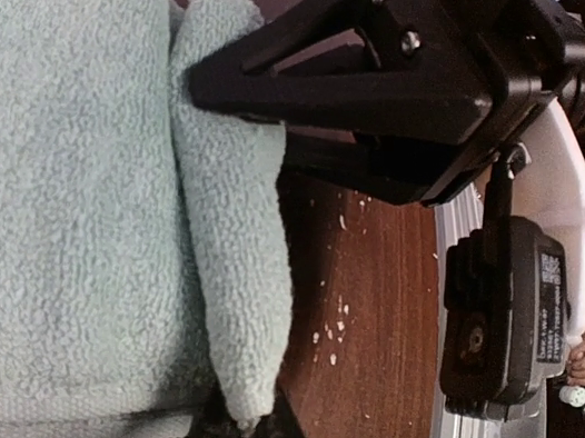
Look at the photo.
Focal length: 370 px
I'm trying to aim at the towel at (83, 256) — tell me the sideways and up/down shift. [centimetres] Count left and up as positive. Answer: (+3.6, +4.3)
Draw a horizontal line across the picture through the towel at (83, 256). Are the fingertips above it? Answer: no
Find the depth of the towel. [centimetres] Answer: 7.6
